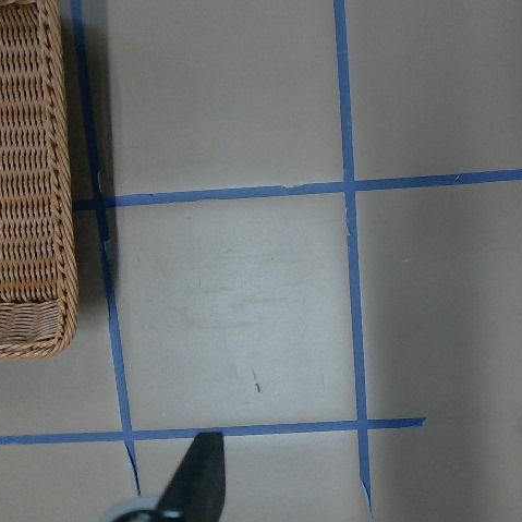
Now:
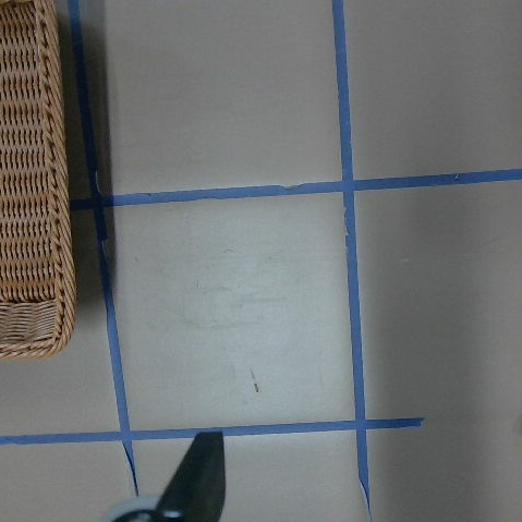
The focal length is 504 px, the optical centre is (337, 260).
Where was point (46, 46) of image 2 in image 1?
[49, 47]
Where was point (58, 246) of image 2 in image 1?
[60, 247]
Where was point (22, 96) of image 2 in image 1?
[25, 97]
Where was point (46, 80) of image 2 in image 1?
[49, 81]
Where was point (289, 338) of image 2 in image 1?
[290, 338]
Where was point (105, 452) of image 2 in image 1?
[107, 452]
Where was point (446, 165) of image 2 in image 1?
[447, 165]
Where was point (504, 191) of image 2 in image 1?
[505, 191]
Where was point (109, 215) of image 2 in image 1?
[111, 215]
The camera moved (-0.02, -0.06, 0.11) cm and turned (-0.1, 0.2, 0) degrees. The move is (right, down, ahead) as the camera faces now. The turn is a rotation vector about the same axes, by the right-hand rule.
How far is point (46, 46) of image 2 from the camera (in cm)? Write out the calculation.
Match in image 1: (49, 47)
Lens distortion: small
With the camera's turn undone = (49, 47) rotated by (0.1, -0.2, 0) degrees = (46, 46)
Disparity in x = 46 - 46 = 0 px, too small to triangulate
Estimated depth ≈ 41.7 cm
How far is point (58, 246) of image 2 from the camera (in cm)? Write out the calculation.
Match in image 1: (60, 247)
Lens distortion: small
With the camera's turn undone = (60, 247) rotated by (0.1, -0.2, 0) degrees = (58, 246)
Disparity in x = 58 - 58 = 0 px, too small to triangulate
Estimated depth ≈ 43.9 cm
